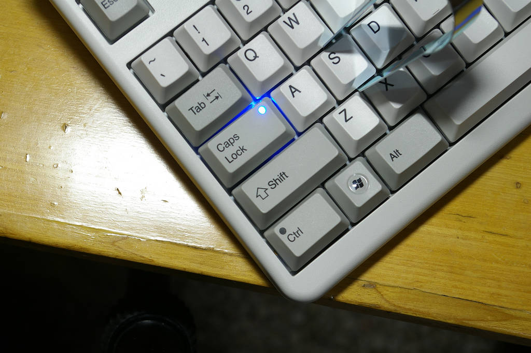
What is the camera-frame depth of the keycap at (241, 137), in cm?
43.0
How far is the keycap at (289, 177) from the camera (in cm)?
43.1
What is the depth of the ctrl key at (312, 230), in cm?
43.1
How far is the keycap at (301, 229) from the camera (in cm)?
43.1
